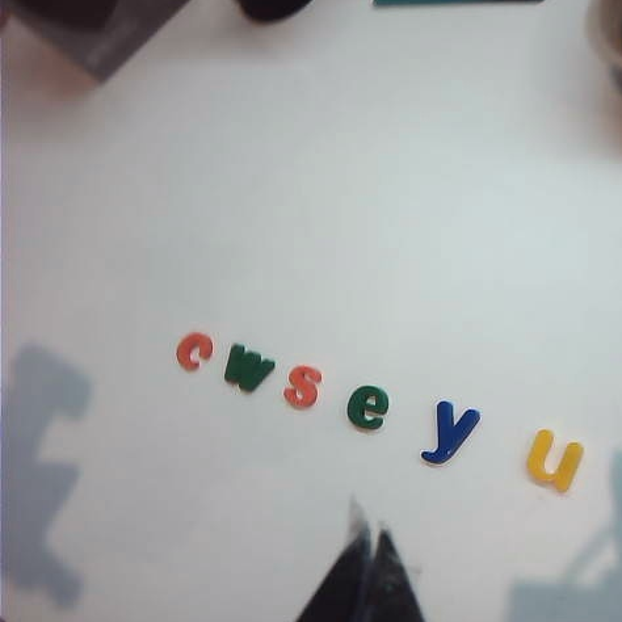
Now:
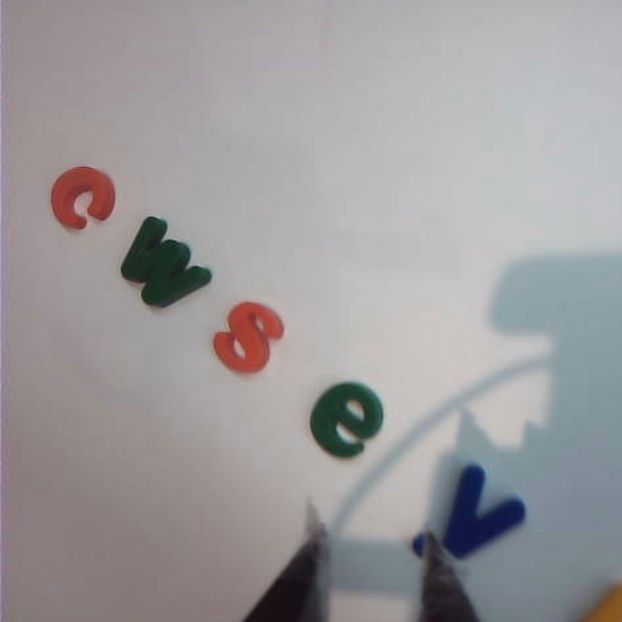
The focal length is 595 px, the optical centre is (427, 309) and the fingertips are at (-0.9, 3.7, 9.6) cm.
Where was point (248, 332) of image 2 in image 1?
[302, 383]
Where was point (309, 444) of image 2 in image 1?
[350, 430]
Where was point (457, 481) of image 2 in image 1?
[437, 415]
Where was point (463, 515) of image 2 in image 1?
[444, 430]
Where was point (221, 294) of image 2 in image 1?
[283, 371]
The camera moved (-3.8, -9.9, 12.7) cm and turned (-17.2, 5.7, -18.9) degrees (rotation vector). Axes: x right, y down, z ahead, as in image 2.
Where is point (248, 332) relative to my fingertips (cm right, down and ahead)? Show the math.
Match in image 1: (302, 383)
Lens distortion: small
With the camera's turn undone = (302, 383) rotated by (17.2, -5.7, 18.9) degrees = (248, 148)
Shift in y = 148 - 332 = -184 px
Pixels from centre = 148 - 309 = -161 px
Depth = (focal length × move down - pixels from centre × move ahead) / shift = (595 × (-9.9) - (-161) × 12.7) / (-184) = (-5890.5 - (-2044.7)) / (-184) = -3845.8 / (-184) = 20.9 cm
Right of the camera = (x - centre x) × depth / focal length = (248 - 427) × 20.9 / 595 = -6.3 cm
Down from the camera = (y - centre y) × depth / focal length = (332 - 309) × 20.9 / 595 = 0.8 cm
Offset = (right, down, depth) - fingertips = (-6.3, 0.8, 20.9) - (-0.9, 3.7, 9.6) = (-5.4, -2.9, 11.3) cm
If I closed now, would that point be between the fingertips? no
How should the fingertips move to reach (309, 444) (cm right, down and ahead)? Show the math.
Match in image 1: (350, 430)
Lens distortion: small
With the camera's turn undone = (350, 430) rotated by (17.2, -5.7, 18.9) degrees = (284, 212)
Shift in y = 212 - 444 = -232 px
Pixels from centre = 212 - 309 = -97 px
Depth = (focal length × move down - pixels from centre × move ahead) / shift = (595 × (-9.9) - (-97) × 12.7) / (-232) = (-5890.5 - (-1231.9)) / (-232) = -4658.6 / (-232) = 20.1 cm
Right of the camera = (x - centre x) × depth / focal length = (309 - 427) × 20.1 / 595 = -4.0 cm
Down from the camera = (y - centre y) × depth / focal length = (444 - 309) × 20.1 / 595 = 4.6 cm
Offset = (right, down, depth) - fingertips = (-4.0, 4.6, 20.1) - (-0.9, 3.7, 9.6) = (-3.1, 0.9, 10.5) cm
If I closed now, would that point be between the fingertips? no
